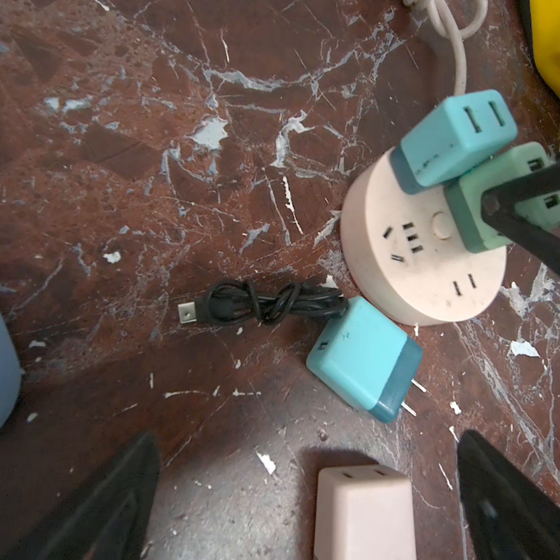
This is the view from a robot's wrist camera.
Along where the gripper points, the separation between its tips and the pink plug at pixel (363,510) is 2.0 centimetres.
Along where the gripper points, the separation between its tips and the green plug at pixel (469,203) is 11.0 centimetres.
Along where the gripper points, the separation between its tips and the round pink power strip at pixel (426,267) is 9.8 centimetres.
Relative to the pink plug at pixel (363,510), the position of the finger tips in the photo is higher.
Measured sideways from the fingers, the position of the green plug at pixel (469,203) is 8.7 centimetres right.
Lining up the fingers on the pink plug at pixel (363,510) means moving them 2.4 centimetres right and 6.6 centimetres down.
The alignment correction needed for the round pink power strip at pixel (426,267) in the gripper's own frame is 6.5 centimetres right and 0.2 centimetres up.
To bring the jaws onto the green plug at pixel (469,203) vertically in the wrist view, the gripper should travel 3.3 centimetres up.
